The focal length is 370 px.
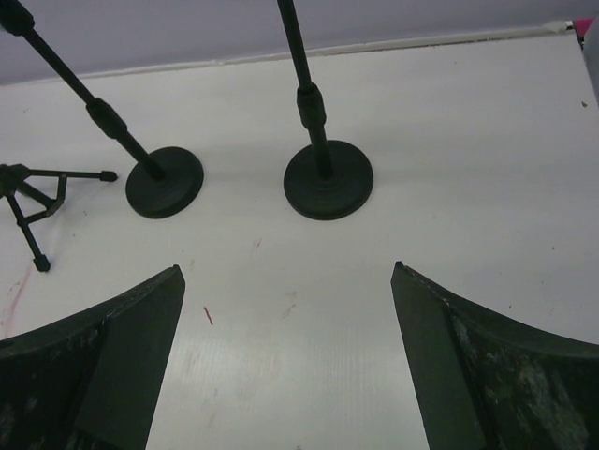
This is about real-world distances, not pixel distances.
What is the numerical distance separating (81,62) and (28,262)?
0.38 metres

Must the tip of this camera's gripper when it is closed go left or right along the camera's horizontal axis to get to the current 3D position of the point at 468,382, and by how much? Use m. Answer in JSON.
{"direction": "right", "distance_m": 0.044}

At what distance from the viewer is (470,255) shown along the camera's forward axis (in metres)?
0.38

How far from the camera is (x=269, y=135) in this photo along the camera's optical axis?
51.1 centimetres

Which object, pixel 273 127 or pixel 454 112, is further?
pixel 273 127

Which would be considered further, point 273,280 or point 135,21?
point 135,21

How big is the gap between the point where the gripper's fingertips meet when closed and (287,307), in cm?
25.5

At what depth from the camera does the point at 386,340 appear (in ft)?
1.18

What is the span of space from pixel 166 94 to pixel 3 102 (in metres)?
0.34

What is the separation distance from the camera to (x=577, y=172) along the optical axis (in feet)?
1.31

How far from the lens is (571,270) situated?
0.36 meters

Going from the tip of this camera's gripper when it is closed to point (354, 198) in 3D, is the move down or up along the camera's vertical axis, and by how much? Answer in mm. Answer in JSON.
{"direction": "up", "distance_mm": 53}

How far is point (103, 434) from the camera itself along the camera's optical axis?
8.8 centimetres

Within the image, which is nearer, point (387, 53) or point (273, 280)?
point (273, 280)

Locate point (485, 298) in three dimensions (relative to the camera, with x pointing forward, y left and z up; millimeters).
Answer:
(360, -181, -70)

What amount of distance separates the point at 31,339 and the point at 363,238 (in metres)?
0.36

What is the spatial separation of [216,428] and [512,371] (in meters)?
0.36

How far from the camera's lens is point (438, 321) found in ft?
0.33

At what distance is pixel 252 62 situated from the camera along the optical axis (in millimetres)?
589

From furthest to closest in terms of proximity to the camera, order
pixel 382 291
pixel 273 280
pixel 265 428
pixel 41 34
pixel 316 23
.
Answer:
1. pixel 41 34
2. pixel 316 23
3. pixel 273 280
4. pixel 382 291
5. pixel 265 428

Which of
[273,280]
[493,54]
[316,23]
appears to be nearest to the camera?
[273,280]

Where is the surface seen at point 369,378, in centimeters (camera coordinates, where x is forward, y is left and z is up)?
(34.8, -6.4, -14.4)

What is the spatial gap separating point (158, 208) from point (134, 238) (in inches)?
2.01

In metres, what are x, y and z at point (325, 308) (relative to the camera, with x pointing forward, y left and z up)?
(0.387, -0.024, -0.086)

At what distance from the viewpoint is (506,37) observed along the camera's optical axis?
0.52 meters

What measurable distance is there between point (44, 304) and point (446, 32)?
26.21 inches

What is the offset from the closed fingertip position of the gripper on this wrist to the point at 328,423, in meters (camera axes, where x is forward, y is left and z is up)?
(0.189, -0.031, -0.162)
